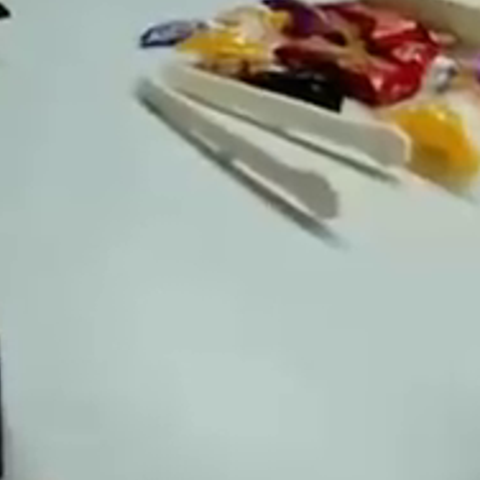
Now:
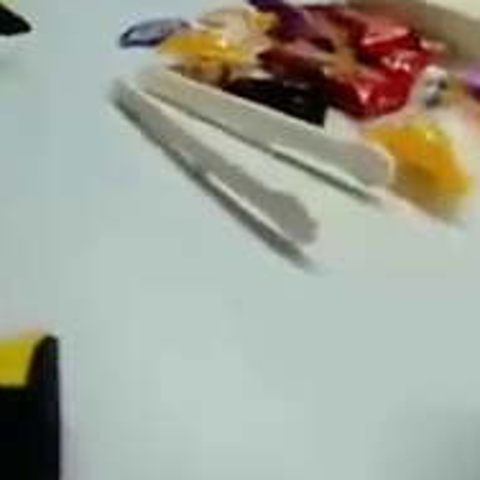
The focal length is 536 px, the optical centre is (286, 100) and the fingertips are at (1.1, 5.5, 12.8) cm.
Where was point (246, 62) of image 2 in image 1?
[264, 58]
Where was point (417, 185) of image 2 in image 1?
[431, 163]
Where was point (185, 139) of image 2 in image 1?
[209, 128]
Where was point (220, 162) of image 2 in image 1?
[245, 147]
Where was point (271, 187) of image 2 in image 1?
[295, 168]
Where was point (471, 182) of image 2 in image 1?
out of view
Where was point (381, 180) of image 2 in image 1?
[398, 159]
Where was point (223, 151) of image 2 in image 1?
[246, 138]
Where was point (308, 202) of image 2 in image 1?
[330, 181]
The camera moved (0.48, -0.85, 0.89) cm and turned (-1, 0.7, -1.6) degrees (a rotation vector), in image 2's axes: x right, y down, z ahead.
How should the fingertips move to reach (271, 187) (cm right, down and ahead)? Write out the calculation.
Match in image 1: (295, 168)
Lens distortion: small
Corrected for the turn = (295, 168) rotated by (1, -0.7, 1.6) degrees = (287, 159)
Shift in y = 159 − 187 = -28 px
Pixels from centre = 159 − 100 = 59 px
Depth = (focal length × move down − pixels from centre × move ahead) / shift = (536 × (-0.85) − 59 × 0.89) / (-28) = (-455.6 − 52.51) / (-28) = -508.11 / (-28) = 18.1 cm
Right of the camera = (x − centre x) × depth / focal length = (271 − 286) × 18.1 / 536 = -0.5 cm
Down from the camera = (y − centre y) × depth / focal length = (187 − 100) × 18.1 / 536 = 2.9 cm
Offset = (right, down, depth) − fingertips = (-0.5, 2.9, 18.1) − (1.1, 5.5, 12.8) = (-1.6, -2.6, 5.3) cm
Between the fingers? no
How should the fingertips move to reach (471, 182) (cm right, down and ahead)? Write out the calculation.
Match in image 1: out of view, so can't triangulate
Estimated depth ≈ 18.9 cm
Right of the camera ≈ 6.9 cm
Down from the camera ≈ 3.0 cm
Offset = (right, down, depth) − fingertips = (6.9, 3.0, 18.9) − (1.1, 5.5, 12.8) = (5.8, -2.5, 6.1) cm
Between the fingers? no
